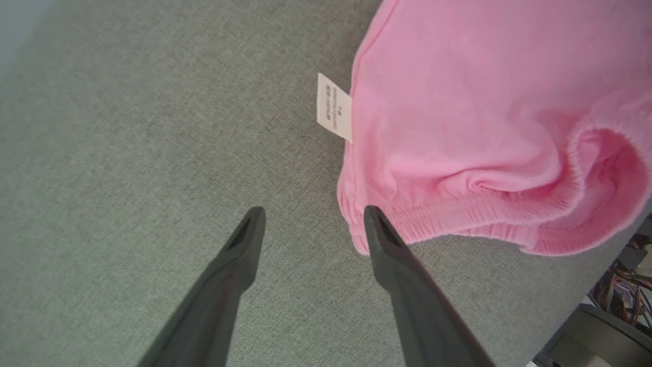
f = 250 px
- the garment at pixel <458, 102> z-depth (cm): 15.6
- depth at pixel <237, 218> (cm): 16.2
- distance between pixel <460, 40> and the garment at pixel <458, 102> (cm): 4.0
- pixel <543, 147> distance from pixel <434, 102> (cm): 7.2
